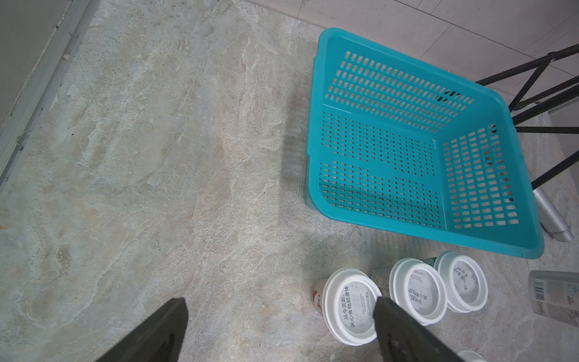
Query: With sorted(objs, key=lambda o: o.x), would the teal basket seen at 417,167 appear before or after a detection at the image's centre column?
Result: After.
Query: Assuming x increases rightward, does the teal basket seen at 417,167 have a smaller x-coordinate than the image's centre pixel?
Result: No.
